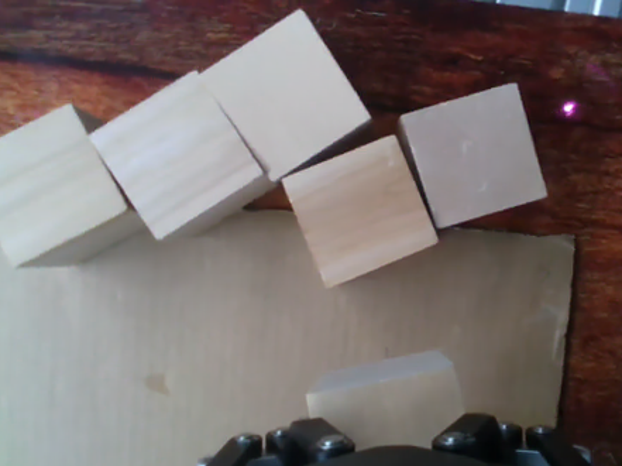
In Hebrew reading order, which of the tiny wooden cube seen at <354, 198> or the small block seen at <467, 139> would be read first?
the small block

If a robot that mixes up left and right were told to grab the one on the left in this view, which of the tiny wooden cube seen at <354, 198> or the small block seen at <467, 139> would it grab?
the small block

